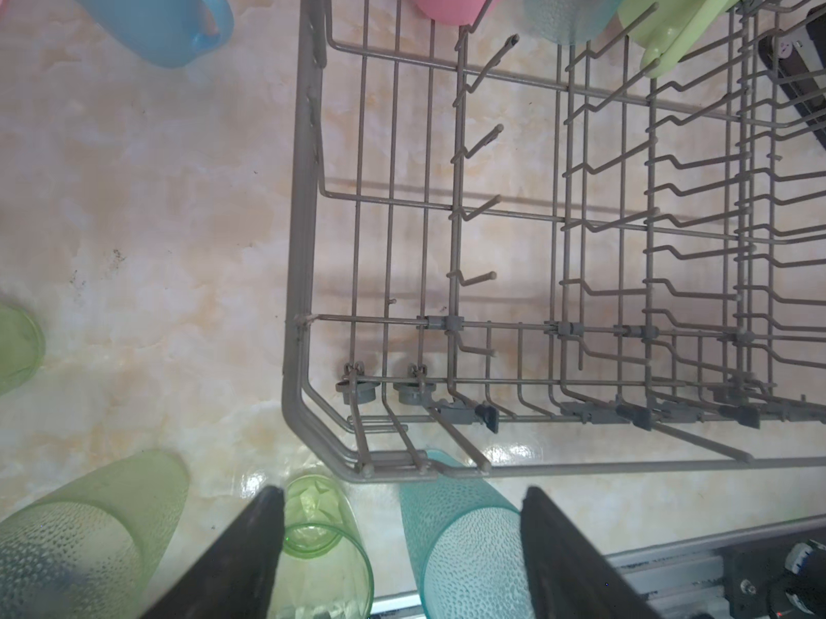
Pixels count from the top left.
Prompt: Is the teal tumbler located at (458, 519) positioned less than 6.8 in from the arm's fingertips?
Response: yep

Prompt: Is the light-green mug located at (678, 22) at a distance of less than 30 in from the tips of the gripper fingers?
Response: yep

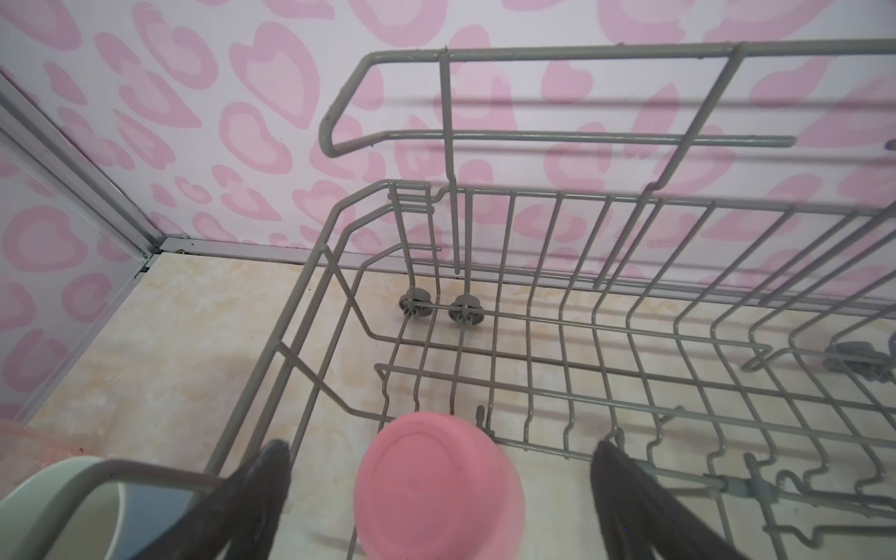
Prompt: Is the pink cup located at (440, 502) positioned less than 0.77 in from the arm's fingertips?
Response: nope

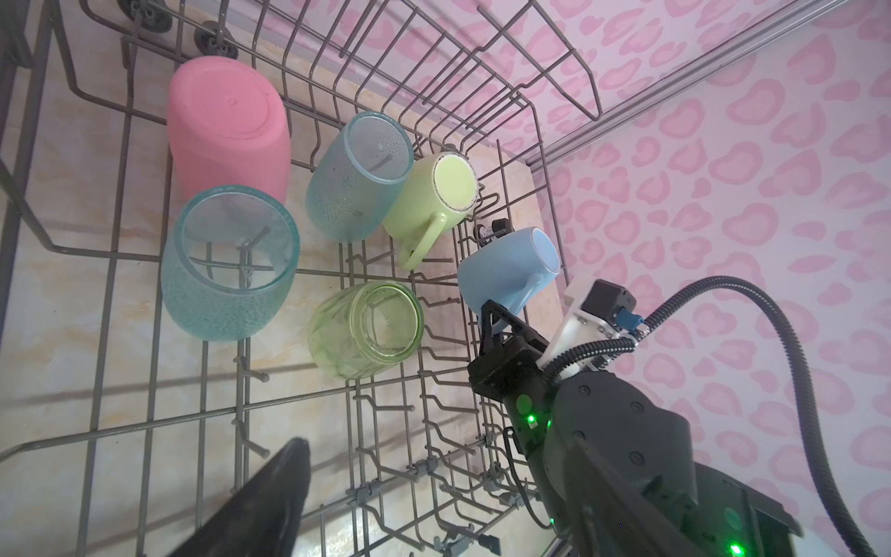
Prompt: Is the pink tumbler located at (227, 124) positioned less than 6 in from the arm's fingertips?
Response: nope

